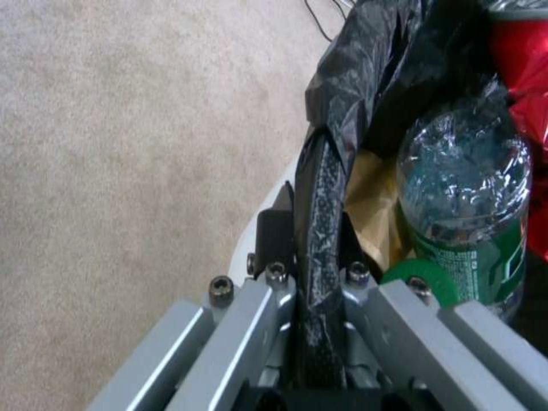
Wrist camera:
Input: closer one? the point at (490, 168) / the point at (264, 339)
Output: Of the point at (264, 339) and the point at (490, 168), the one nearer the lens is the point at (264, 339).
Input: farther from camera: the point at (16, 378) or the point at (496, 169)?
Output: Of the point at (16, 378) and the point at (496, 169), the more distant from the viewpoint is the point at (16, 378).
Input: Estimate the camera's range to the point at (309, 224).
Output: From the lens, the point at (309, 224) is about 89 mm away.
